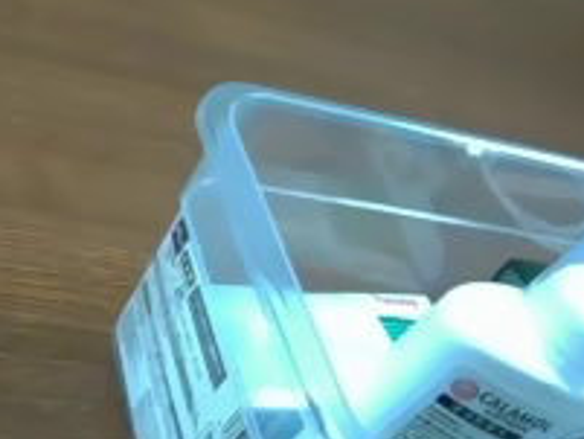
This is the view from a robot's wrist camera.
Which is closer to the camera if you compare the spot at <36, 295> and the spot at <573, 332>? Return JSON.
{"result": "spot at <573, 332>"}
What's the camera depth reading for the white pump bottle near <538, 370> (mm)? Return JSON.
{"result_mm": 243}
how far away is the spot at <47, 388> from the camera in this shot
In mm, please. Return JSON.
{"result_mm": 290}
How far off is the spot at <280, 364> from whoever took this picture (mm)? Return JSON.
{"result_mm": 221}
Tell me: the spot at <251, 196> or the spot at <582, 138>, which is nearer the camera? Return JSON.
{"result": "spot at <251, 196>"}
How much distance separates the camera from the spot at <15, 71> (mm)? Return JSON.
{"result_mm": 398}
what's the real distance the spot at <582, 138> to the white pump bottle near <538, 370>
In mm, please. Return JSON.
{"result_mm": 425}
